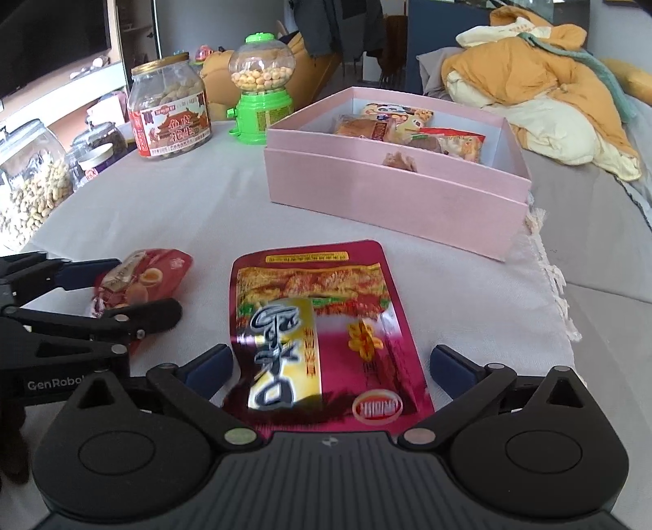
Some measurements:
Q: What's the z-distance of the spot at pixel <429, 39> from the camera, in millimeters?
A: The distance between the lens and the spot at pixel <429, 39> is 1051 mm.
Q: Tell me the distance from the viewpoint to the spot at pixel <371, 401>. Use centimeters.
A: The distance between the lens and the spot at pixel <371, 401> is 12.5 cm.
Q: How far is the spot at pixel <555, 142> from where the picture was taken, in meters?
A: The distance between the lens and the spot at pixel <555, 142> is 0.500 m.
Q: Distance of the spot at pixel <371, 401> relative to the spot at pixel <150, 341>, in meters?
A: The distance separating the spot at pixel <150, 341> and the spot at pixel <371, 401> is roughly 0.129 m.
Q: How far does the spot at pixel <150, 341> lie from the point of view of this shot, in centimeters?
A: The spot at pixel <150, 341> appears at a camera distance of 15.5 cm.
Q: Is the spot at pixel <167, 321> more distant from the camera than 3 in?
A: Yes
